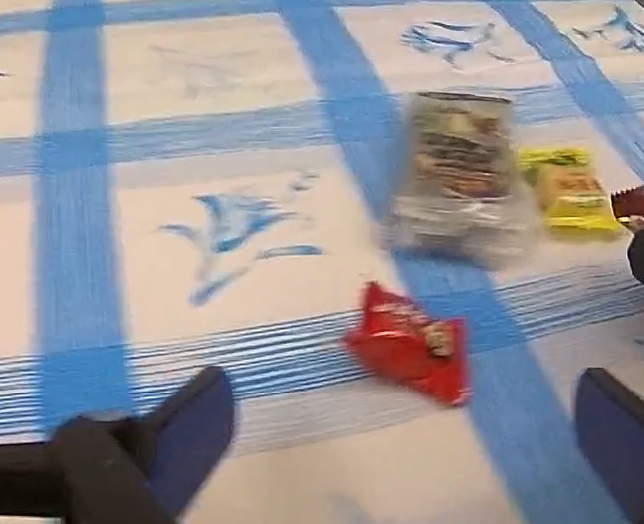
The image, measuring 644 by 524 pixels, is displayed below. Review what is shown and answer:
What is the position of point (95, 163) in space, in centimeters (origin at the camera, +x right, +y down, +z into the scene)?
(-8.5, -3.5, 26.7)

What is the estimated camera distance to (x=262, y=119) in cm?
29.4

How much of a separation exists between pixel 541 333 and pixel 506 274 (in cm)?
2.7

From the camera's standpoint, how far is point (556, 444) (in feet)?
0.639

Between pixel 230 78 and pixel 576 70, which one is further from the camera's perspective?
pixel 576 70

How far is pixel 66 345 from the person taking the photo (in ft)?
0.683

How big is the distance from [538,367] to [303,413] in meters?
0.072

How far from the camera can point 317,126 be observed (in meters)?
0.294

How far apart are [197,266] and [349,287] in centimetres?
4.9

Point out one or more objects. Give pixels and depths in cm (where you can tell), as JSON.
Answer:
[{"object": "yellow candy", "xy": [567, 192], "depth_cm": 26.0}, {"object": "clear snack packet", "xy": [453, 177]}, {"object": "bright red candy", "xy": [410, 344], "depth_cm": 20.6}]

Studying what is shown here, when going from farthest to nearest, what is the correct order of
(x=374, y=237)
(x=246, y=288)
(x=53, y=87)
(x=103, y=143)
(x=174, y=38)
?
(x=174, y=38) → (x=53, y=87) → (x=103, y=143) → (x=374, y=237) → (x=246, y=288)

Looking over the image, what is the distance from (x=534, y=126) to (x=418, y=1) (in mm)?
122

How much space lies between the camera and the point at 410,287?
23.6 cm

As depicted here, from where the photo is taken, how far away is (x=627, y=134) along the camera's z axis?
12.19 inches

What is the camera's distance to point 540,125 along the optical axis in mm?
307

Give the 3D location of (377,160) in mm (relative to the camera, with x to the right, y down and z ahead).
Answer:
(21, -39, 282)

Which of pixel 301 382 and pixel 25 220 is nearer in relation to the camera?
pixel 301 382

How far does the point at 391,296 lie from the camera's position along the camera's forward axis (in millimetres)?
227
